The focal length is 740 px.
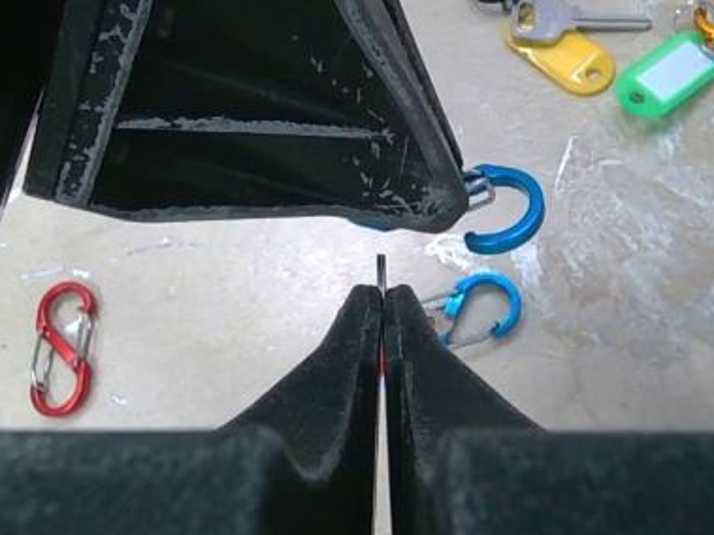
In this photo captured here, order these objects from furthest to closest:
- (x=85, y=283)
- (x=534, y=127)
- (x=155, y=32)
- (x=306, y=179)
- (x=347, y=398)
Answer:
(x=85, y=283) → (x=534, y=127) → (x=306, y=179) → (x=155, y=32) → (x=347, y=398)

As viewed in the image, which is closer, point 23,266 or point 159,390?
point 159,390

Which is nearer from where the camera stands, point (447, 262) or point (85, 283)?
point (447, 262)

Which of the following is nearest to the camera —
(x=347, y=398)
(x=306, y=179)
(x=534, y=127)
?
(x=347, y=398)

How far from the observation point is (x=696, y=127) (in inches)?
10.14

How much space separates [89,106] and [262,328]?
17.1 cm

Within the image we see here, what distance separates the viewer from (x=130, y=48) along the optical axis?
0.099 metres

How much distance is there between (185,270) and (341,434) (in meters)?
0.221

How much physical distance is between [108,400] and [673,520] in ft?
0.885

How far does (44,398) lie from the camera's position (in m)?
0.283

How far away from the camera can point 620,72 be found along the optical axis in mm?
261

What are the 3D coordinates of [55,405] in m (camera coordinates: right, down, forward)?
(-0.111, 0.051, 0.281)

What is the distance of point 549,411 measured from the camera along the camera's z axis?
23.9 centimetres

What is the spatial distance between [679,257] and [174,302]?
0.182 meters

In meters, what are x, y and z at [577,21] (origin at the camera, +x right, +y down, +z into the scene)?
(0.086, -0.095, 0.279)

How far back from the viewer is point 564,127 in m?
0.270

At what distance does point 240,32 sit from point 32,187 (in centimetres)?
4.2

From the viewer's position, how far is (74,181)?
0.393ft

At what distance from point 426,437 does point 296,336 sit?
0.649 feet

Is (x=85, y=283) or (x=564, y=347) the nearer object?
(x=564, y=347)

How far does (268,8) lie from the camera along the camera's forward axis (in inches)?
4.45

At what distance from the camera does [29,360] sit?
0.290 meters

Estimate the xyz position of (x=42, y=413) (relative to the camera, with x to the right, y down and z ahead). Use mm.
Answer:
(-116, 54, 281)
